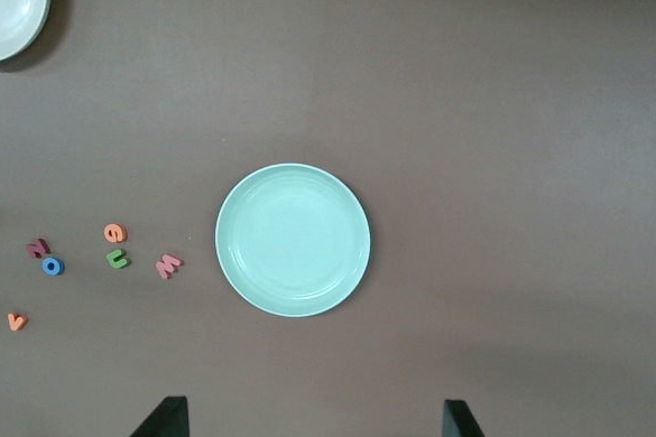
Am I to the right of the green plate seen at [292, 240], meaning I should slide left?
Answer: Yep
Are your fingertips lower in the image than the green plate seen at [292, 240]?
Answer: Yep
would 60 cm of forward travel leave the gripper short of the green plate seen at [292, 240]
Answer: Nope
